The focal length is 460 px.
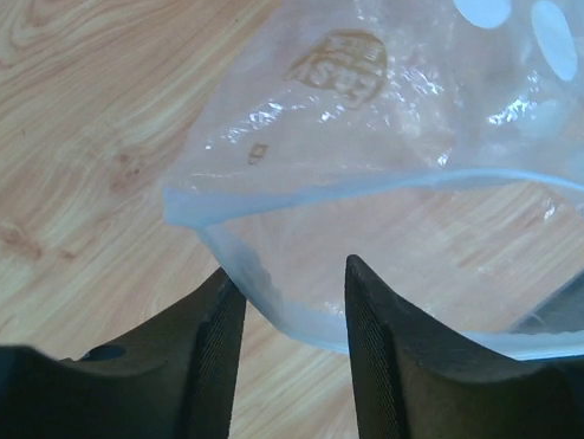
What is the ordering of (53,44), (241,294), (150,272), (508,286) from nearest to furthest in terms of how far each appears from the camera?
(241,294) → (53,44) → (150,272) → (508,286)

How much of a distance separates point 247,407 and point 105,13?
0.947 feet

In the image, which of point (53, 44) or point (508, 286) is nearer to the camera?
point (53, 44)

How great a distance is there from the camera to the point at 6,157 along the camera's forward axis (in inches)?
11.46

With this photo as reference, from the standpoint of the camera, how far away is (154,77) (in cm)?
28.4

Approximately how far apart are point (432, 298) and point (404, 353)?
281 mm

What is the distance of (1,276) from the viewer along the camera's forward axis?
0.31 meters

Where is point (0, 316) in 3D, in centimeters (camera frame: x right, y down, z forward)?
(-20.0, 6.7, 32.0)

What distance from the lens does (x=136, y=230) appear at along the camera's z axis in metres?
0.31

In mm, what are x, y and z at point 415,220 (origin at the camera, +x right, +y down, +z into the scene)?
(86, 1, 322)

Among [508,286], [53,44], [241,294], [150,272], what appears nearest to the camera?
[241,294]

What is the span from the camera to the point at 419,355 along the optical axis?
72mm

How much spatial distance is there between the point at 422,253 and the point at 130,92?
0.735 ft

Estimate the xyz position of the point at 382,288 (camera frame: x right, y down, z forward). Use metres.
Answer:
(0.022, 0.016, 0.112)

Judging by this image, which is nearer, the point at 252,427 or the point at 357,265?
the point at 357,265

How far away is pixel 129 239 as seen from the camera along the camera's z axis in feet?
1.02

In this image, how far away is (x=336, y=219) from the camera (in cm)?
31.7

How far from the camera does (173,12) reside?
27.4cm

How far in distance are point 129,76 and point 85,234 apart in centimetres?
10.8

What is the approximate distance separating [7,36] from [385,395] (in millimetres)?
301

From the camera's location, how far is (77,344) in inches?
12.98

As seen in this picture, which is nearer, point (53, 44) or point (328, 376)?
point (53, 44)

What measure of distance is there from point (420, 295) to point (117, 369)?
30.2cm
